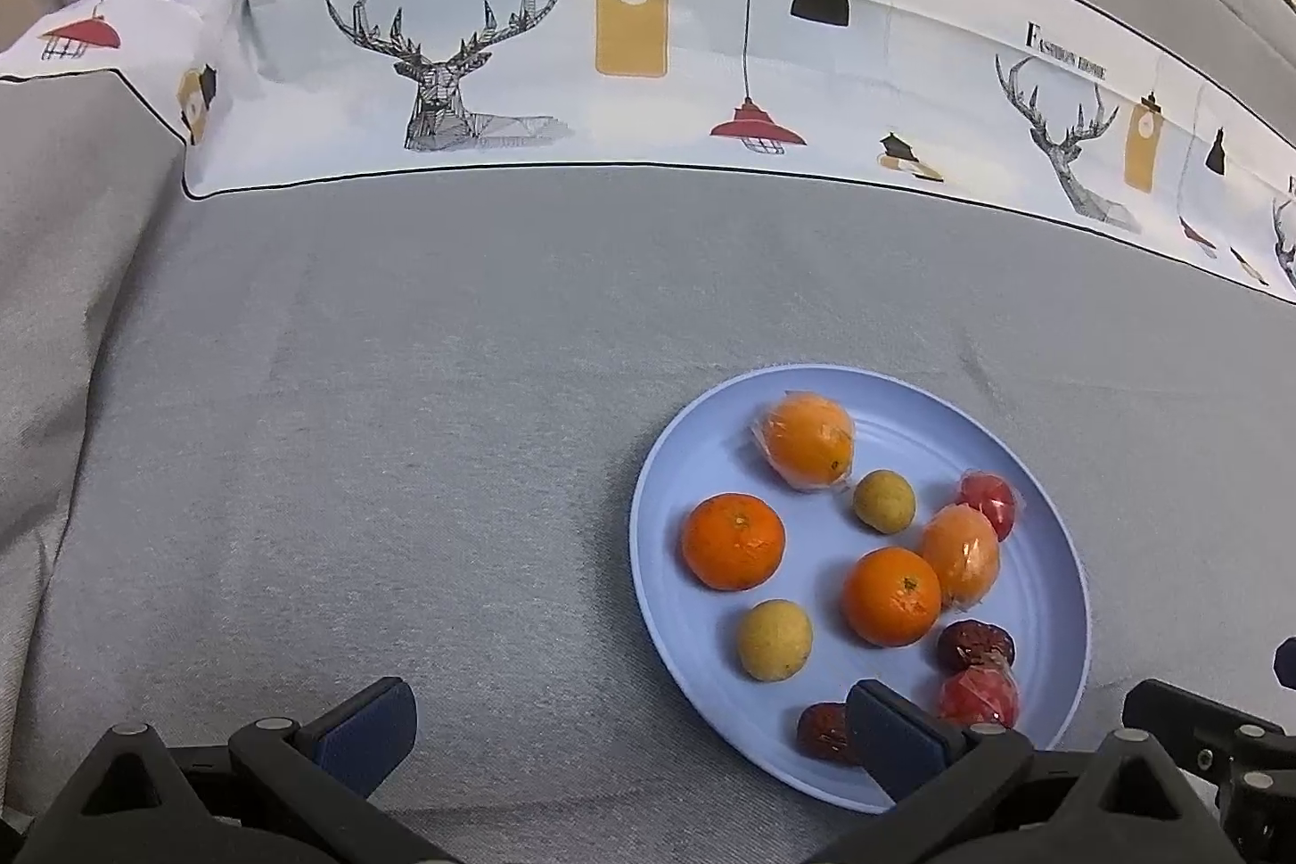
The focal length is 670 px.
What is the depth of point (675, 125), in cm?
45.4
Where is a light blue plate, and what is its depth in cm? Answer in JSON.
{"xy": [706, 454], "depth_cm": 27.6}
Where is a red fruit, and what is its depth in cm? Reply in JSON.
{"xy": [988, 494], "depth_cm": 26.0}
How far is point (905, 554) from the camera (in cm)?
23.4
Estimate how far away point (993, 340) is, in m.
0.361
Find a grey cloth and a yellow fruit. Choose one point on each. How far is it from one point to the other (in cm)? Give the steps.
Grey cloth: pixel (379, 409), depth ≈ 28.1 cm
Yellow fruit: pixel (775, 630), depth ≈ 22.2 cm
Difference in the image plane ≈ 18.5 cm
Depth difference = 28.1 - 22.2 = 5.9 cm
Total distance = √(difference in the image plane² + depth difference²) = √(18.5² + 5.9²) = 19.4 cm
